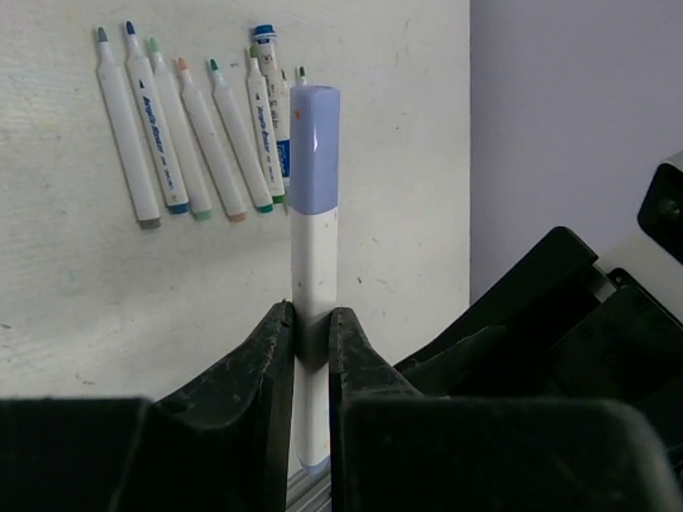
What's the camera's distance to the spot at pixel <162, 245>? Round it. approx. 12in
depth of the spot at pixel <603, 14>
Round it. approx. 24in
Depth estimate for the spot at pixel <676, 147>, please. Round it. approx. 23in
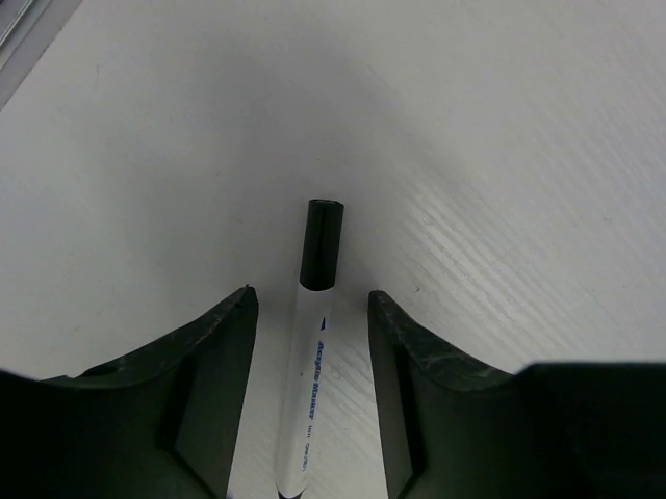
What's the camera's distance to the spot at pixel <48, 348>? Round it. approx. 6in
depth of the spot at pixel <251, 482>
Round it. approx. 7in
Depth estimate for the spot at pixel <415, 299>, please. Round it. approx. 6in
